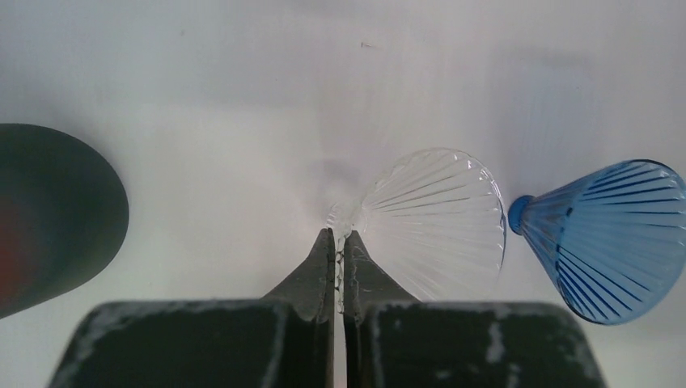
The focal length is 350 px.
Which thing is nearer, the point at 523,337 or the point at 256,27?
the point at 523,337

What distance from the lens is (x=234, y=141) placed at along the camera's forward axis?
205 millimetres

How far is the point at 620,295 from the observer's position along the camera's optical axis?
0.681 feet

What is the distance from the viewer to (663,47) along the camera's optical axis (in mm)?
272

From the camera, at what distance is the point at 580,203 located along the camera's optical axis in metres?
0.21

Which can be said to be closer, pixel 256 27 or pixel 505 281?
pixel 256 27

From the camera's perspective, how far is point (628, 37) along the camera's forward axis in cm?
26.3

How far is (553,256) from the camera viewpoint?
18.6 cm

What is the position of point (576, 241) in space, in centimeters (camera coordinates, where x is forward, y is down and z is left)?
(22.2, 2.9, -14.9)

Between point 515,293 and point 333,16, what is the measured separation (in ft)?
0.80

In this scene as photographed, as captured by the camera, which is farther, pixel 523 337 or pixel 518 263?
pixel 518 263

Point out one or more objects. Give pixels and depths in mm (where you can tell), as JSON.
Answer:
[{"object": "clear ribbed cone", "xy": [437, 218]}, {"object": "blue ribbed cone", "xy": [599, 242], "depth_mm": 218}]

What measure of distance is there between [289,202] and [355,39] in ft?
0.36

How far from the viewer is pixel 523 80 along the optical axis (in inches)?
9.69

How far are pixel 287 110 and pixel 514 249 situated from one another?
19.8cm

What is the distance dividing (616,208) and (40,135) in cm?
31.5

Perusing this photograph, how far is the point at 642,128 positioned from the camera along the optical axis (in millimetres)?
280

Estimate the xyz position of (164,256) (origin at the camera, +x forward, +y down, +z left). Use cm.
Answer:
(20.5, 3.6, 10.7)
